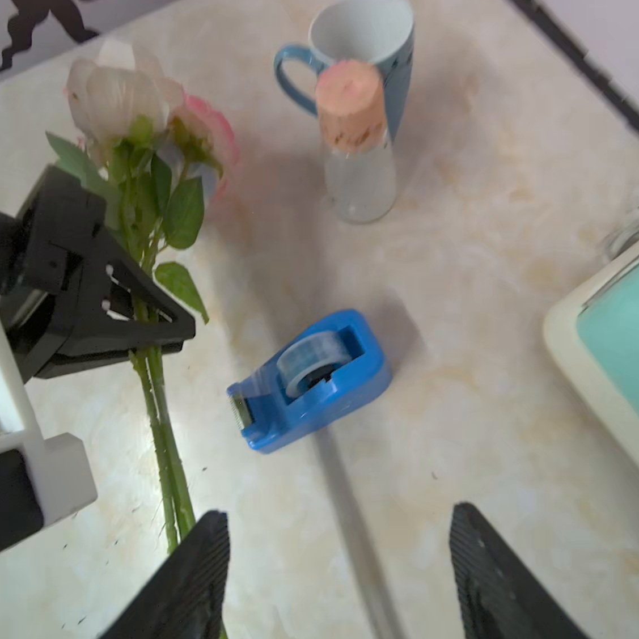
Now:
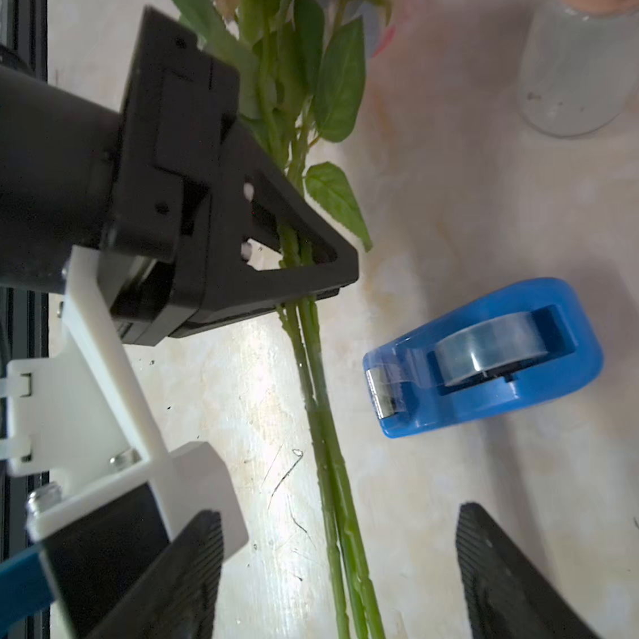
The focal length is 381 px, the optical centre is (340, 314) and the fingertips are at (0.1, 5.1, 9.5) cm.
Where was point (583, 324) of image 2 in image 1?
[370, 335]
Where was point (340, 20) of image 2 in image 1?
[185, 175]
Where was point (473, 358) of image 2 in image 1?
[298, 366]
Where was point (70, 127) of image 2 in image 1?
out of view
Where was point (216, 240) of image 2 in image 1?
[84, 295]
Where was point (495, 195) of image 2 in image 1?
[322, 264]
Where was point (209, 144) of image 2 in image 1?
[84, 237]
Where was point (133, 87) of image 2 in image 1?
[37, 203]
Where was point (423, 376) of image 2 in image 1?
[272, 392]
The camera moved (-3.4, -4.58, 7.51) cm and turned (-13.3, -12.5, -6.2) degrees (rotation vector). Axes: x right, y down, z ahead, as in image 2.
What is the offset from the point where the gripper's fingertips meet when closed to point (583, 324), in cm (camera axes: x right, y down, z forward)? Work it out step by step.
Match in image 1: (370, 335)
Lens distortion: small
With the camera's turn undone = (370, 335) rotated by (13.3, 12.5, 6.2) degrees = (460, 253)
Disparity in x = 460 - 583 = -123 px
Pixels from centre = 460 - 340 = 120 px
Depth = (focal length * move right - pixels from centre * move ahead) / disparity = (381 * (-3.4) - 120 * 7.51) / (-123) = (-1295.4 - 901.2) / (-123) = -2196.6 / (-123) = 17.9 cm
Right of the camera = (x - centre x) * depth / focal length = (583 - 340) * 17.9 / 381 = 11.4 cm
Down from the camera = (y - centre y) * depth / focal length = (324 - 314) * 17.9 / 381 = 0.5 cm
Offset = (right, down, depth) - fingertips = (11.4, 0.5, 17.9) - (0.1, 5.1, 9.5) = (11.3, -4.6, 8.4) cm
Between the fingers? no
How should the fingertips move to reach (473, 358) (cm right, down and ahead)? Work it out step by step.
Match in image 1: (298, 366)
Lens distortion: small
With the camera's turn undone = (298, 366) rotated by (13.3, 12.5, 6.2) degrees = (381, 277)
Disparity in x = 381 - 473 = -92 px
Pixels from centre = 381 - 340 = 41 px
Depth = (focal length * move right - pixels from centre * move ahead) / disparity = (381 * (-3.4) - 41 * 7.51) / (-92) = (-1295.4 - 307.91) / (-92) = -1603.31 / (-92) = 17.4 cm
Right of the camera = (x - centre x) * depth / focal length = (473 - 340) * 17.4 / 381 = 6.1 cm
Down from the camera = (y - centre y) * depth / focal length = (358 - 314) * 17.4 / 381 = 2.0 cm
Offset = (right, down, depth) - fingertips = (6.1, 2.0, 17.4) - (0.1, 5.1, 9.5) = (6.0, -3.1, 7.9) cm
Between the fingers? no
